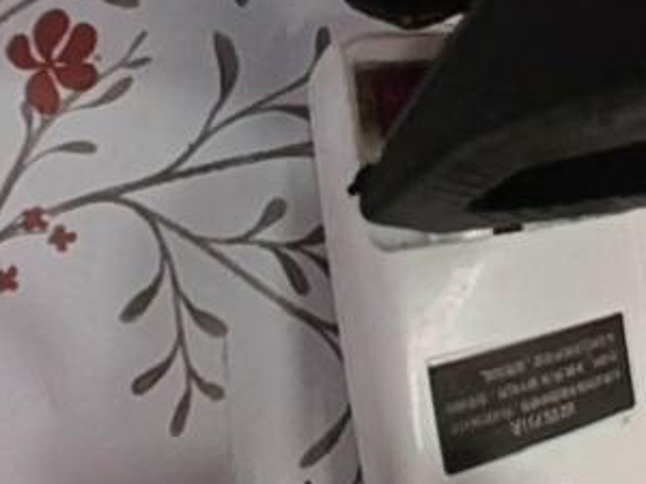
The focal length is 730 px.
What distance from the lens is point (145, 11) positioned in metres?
0.11

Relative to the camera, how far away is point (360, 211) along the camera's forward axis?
9.4cm

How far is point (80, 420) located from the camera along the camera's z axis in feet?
0.35

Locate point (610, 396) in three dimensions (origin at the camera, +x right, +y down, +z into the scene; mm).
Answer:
(46, 26, 112)

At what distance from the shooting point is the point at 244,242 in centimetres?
11.5

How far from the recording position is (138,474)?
10.8 centimetres

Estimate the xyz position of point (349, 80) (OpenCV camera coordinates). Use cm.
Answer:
(0.4, -2.4, 10.6)

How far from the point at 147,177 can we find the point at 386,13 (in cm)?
4.4

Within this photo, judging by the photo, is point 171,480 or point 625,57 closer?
point 625,57

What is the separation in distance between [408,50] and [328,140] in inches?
0.73

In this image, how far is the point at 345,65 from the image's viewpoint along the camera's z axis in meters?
0.11

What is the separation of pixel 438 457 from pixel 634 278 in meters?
0.04

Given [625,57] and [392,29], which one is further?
[392,29]

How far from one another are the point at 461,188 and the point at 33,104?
0.223ft

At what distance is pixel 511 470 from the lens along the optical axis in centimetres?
10.6

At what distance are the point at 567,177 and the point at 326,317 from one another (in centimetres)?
5.0

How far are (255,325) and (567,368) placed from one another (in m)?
0.05

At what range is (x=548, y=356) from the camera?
109 millimetres

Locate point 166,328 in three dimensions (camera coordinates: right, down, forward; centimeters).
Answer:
(-2.4, 1.3, 11.0)

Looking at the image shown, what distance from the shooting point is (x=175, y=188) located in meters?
0.11
